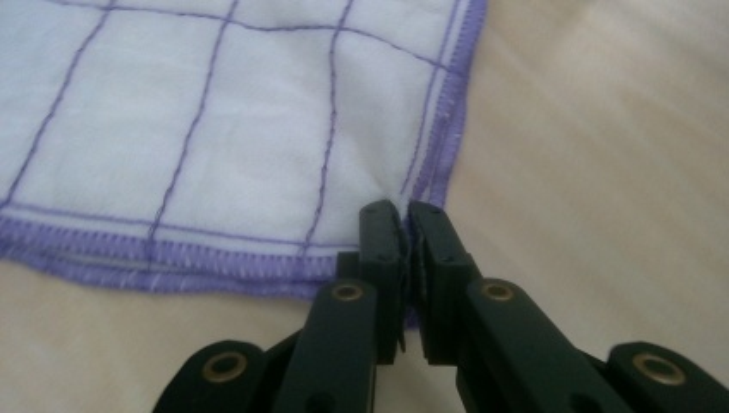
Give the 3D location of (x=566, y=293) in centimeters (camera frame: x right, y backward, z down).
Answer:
(6.2, -11.4, 2.7)

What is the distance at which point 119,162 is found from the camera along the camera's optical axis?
0.12 meters

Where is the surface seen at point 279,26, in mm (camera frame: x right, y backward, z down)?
(-34, -148, -71)

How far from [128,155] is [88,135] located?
1.9 cm

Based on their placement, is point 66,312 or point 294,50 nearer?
point 66,312

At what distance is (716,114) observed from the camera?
0.442 ft

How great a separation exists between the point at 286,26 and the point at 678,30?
0.16 m

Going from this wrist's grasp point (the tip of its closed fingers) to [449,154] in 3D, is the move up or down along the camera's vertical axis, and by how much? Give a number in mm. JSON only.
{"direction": "up", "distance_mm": 25}

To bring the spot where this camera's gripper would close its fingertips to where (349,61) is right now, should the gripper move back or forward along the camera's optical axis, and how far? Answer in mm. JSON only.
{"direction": "forward", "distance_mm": 25}

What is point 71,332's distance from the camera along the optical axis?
110 mm

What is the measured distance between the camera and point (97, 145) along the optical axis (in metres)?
0.13

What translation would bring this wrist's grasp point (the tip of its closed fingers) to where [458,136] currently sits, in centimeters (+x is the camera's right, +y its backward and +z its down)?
(2.4, -1.9, -3.1)

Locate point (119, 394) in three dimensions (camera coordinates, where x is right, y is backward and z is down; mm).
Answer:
(-69, -104, 53)

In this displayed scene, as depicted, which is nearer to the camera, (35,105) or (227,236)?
(227,236)

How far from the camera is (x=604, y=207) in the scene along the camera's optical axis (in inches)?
4.84

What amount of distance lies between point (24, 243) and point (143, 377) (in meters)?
0.05

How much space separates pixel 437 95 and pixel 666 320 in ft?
0.33

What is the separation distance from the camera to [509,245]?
0.12 meters

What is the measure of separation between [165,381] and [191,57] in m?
0.12

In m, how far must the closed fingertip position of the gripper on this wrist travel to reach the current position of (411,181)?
0.01

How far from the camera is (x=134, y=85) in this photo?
14.2cm

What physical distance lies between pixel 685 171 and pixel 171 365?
177mm

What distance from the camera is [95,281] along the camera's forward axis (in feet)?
0.32

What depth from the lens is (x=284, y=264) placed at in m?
0.10
